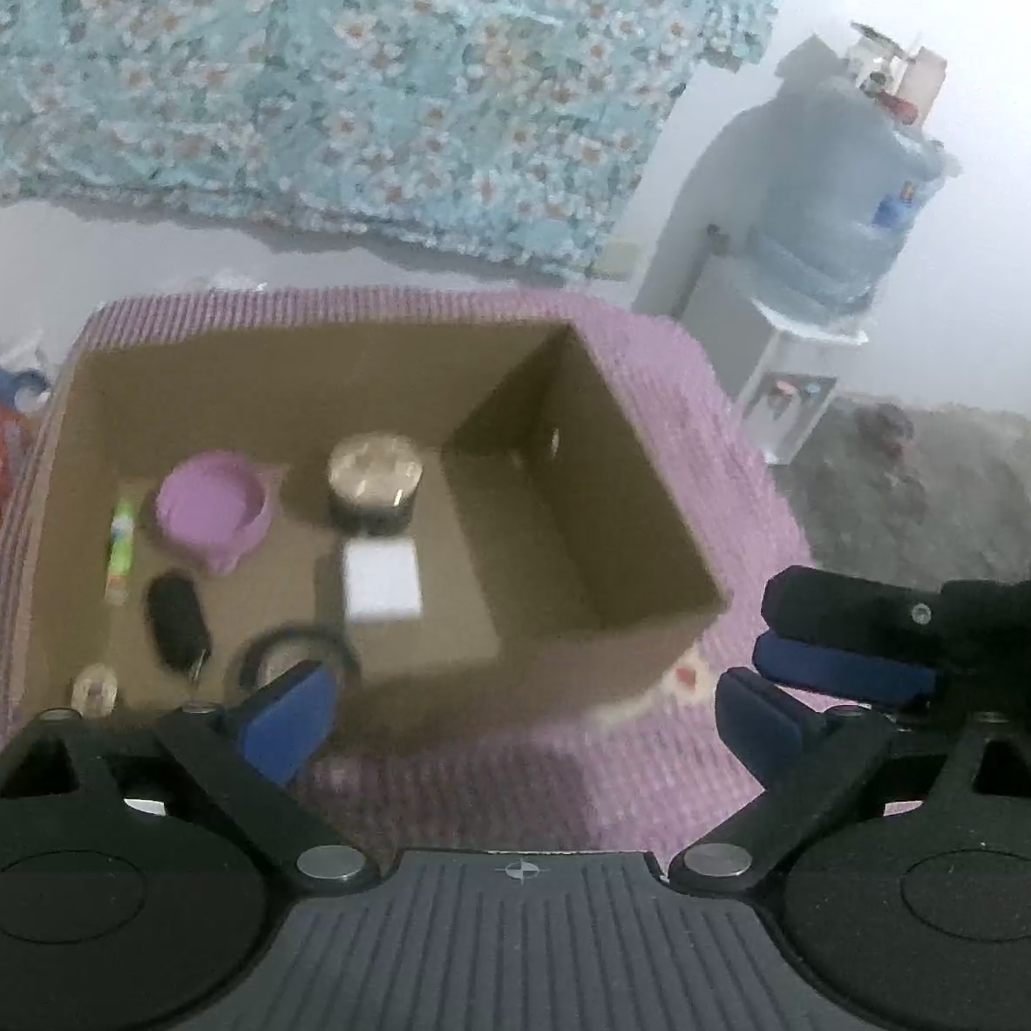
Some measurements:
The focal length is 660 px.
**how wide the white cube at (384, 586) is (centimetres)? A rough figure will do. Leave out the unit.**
4

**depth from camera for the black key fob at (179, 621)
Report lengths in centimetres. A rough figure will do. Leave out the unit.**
31

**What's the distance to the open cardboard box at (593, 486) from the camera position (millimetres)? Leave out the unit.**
383

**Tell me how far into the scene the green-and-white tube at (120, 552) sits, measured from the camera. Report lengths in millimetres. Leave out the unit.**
321

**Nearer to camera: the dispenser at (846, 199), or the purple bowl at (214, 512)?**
purple bowl

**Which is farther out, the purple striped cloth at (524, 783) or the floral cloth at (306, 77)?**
floral cloth

